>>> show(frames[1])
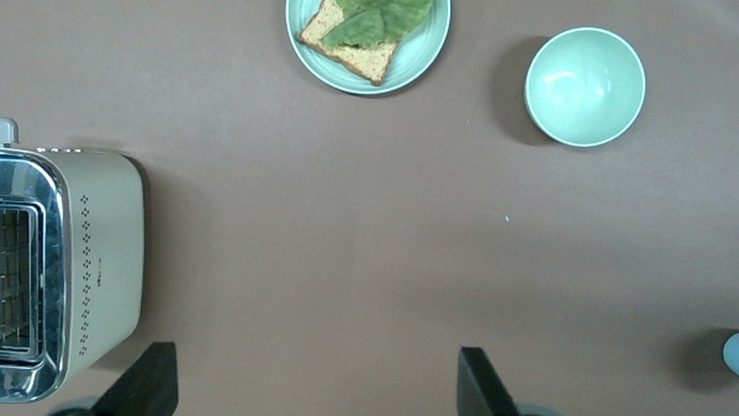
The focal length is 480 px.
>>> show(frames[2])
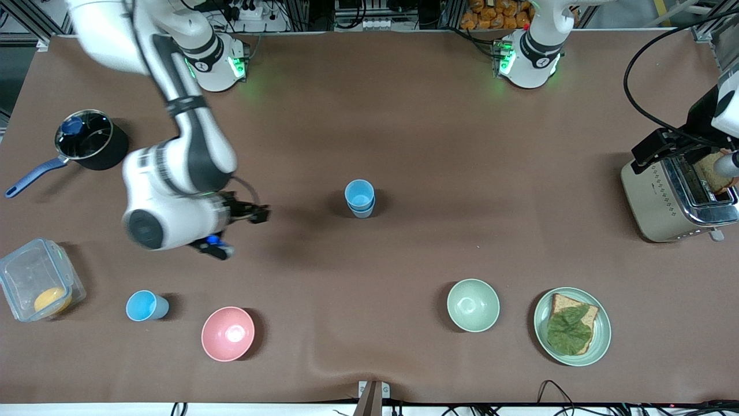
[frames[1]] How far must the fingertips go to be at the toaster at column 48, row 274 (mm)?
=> 401 mm
